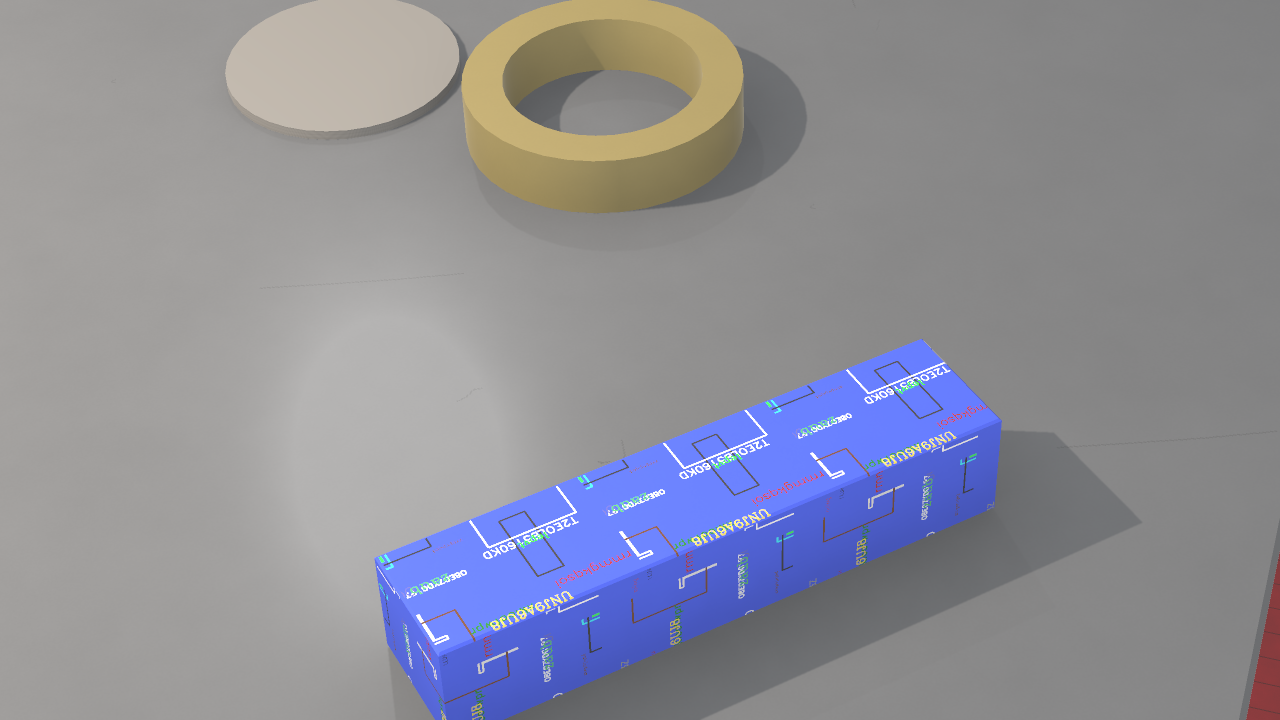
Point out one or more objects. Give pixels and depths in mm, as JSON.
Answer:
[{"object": "box", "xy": [687, 535], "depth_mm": 738}]

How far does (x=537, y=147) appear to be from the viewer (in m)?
0.909

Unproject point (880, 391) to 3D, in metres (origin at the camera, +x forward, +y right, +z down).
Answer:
(0.782, 0.076, 0.010)

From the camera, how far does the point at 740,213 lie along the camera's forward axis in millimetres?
915

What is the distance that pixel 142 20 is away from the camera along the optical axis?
1.023 metres

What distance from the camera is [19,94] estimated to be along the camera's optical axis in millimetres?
986

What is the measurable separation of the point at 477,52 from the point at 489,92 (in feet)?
0.089

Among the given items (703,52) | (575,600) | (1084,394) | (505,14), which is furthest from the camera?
(505,14)

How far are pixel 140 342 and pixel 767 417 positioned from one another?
0.237 meters

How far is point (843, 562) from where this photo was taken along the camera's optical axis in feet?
2.540

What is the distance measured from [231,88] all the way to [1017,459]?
0.357 metres

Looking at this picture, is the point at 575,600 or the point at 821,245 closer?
the point at 575,600

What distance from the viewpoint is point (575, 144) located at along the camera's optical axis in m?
0.910

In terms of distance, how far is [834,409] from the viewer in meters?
0.776

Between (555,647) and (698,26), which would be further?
(698,26)

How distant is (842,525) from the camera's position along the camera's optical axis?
76.3 cm

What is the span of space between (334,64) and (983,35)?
25.9 centimetres

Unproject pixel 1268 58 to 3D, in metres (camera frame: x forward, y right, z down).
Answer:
(0.977, 0.247, -0.118)
